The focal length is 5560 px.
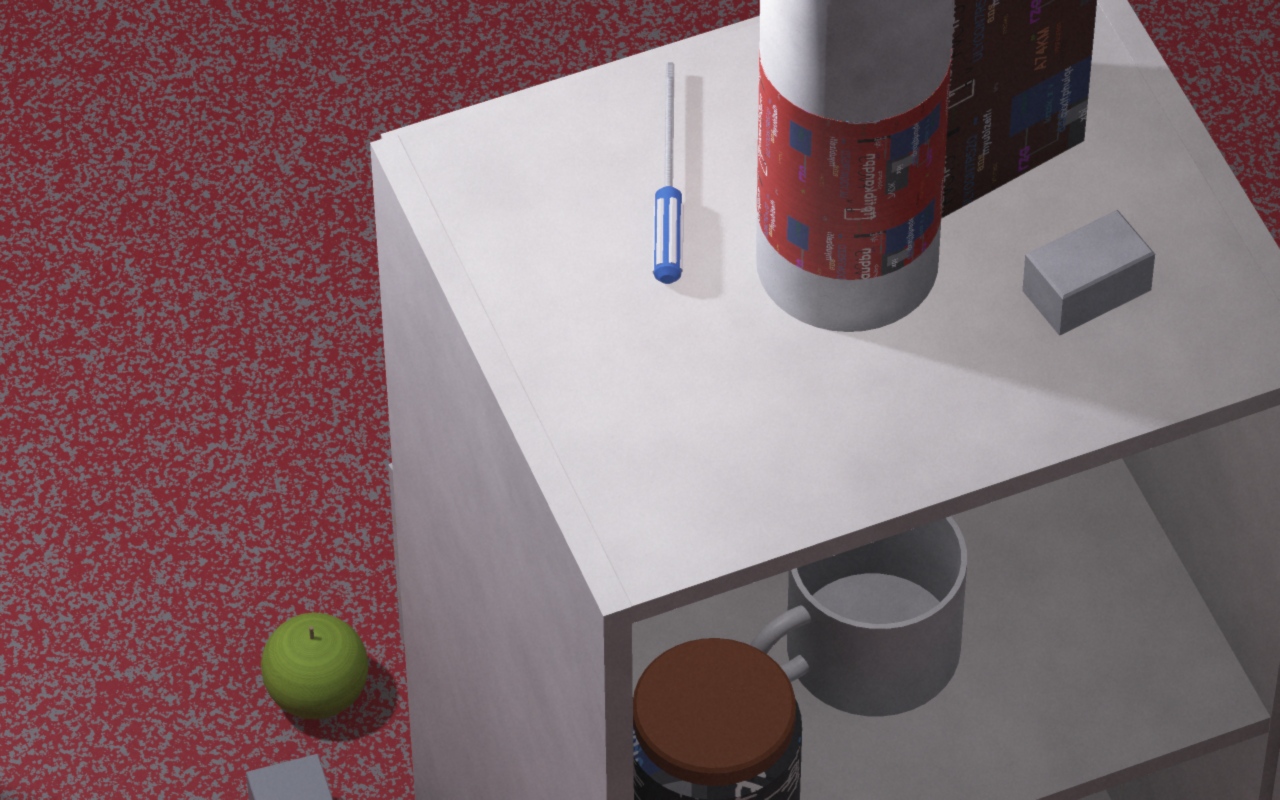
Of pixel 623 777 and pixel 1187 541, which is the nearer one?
pixel 623 777

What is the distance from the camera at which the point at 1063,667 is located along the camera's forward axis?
113.36 inches

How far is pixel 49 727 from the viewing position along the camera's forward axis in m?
3.23

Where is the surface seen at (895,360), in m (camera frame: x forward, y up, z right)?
(2.634, 0.019, 0.121)

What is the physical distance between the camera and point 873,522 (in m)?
2.58

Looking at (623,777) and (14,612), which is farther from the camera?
(14,612)

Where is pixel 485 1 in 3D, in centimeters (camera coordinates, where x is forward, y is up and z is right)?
(356.3, 25.6, -9.9)

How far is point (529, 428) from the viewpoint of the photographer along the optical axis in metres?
2.61

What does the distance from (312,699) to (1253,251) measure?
75.1 cm

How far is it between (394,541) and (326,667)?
8.2cm

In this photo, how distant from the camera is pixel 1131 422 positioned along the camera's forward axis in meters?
2.61

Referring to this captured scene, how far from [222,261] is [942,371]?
903 mm

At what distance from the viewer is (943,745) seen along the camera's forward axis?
2.85m

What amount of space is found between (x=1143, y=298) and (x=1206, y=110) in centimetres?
86.8

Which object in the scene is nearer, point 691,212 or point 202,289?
point 691,212

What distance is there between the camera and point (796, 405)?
261.8cm

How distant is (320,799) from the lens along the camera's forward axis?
314.5 cm
